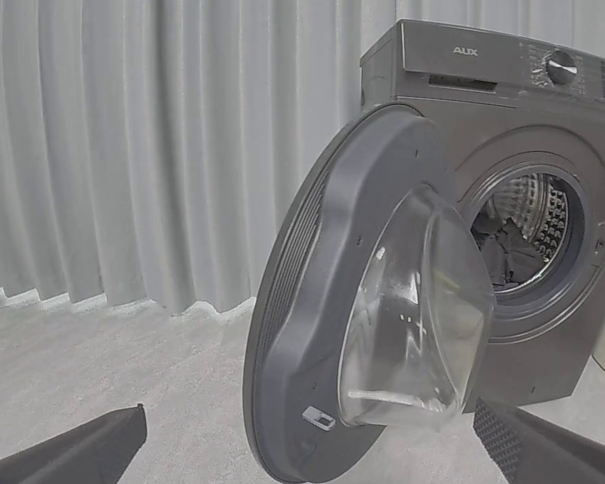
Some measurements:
Measured from the camera, the clothes located at (500, 247) is 766 millimeters away.
Measured from the camera, the spot at pixel (206, 192) is 1060 millimeters away.
Measured from the camera, the spot at pixel (580, 400) is 756 millimeters away.
